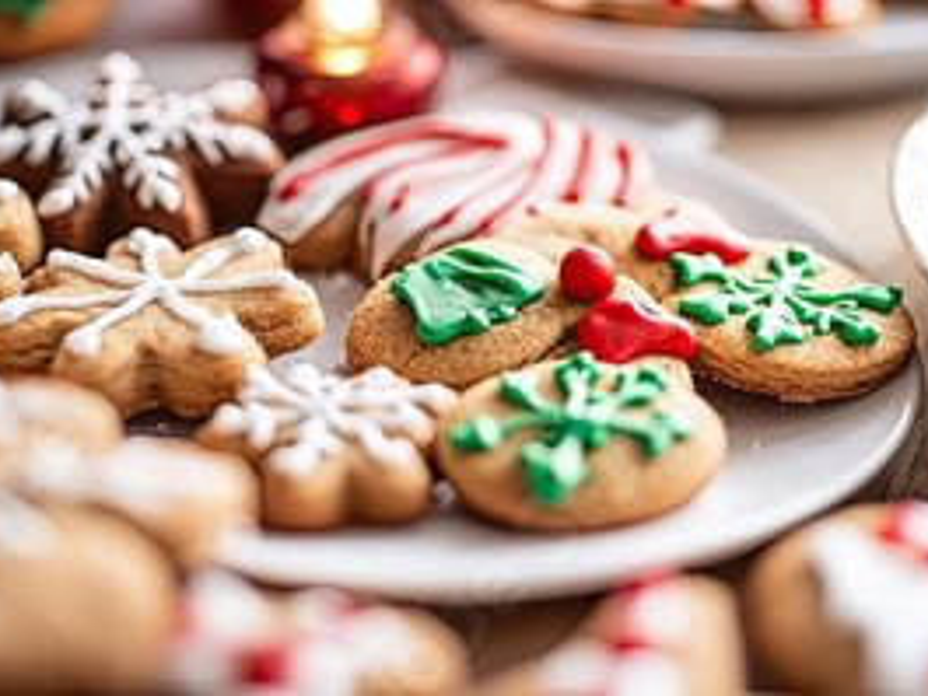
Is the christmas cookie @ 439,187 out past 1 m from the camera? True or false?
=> False.
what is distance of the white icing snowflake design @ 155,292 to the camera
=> 0.567 m.
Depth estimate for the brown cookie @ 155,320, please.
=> 0.559 m.
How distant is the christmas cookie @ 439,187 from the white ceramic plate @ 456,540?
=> 0.130 m.
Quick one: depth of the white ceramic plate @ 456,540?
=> 0.524 m.
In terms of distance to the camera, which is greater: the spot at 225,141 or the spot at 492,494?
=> The spot at 225,141.
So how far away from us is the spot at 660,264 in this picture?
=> 0.599 m.
